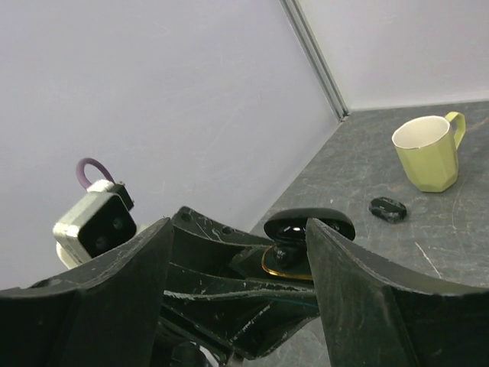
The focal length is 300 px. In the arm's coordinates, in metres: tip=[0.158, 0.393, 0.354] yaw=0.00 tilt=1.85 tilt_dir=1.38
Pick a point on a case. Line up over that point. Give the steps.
Case: at (294, 264)
Spot straight below the gripper: (284, 281)
Offset right in the image: about 0.009 m
Offset up in the image: about 0.006 m
Image right, in the arm's axes = (cos(yaw), sin(yaw)) = (cos(0.00), sin(0.00)) = (1.000, 0.000)
Image up, in the arm's axes = (-sin(yaw), cos(yaw)) = (0.000, 1.000)
Move = offset right * image right + offset up * image up = 0.009 * (1.000, 0.000) + 0.006 * (0.000, 1.000) = (0.009, 0.006) m
Goal = tip + move = (0.158, 0.393) + (0.009, 0.006) = (0.167, 0.399) m
Distance to move = sqrt(0.009^2 + 0.006^2) = 0.011 m
Lined up before the move (within 0.02 m)? 0.011 < 0.02, so yes
